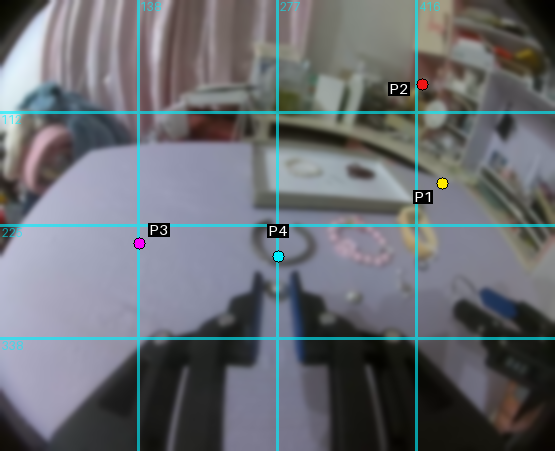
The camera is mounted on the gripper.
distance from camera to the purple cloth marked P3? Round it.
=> 21cm.
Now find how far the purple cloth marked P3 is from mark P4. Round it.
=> 17cm.
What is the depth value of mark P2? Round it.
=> 89cm.
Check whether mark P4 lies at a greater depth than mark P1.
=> No.
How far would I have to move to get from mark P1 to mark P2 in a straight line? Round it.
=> 97cm.
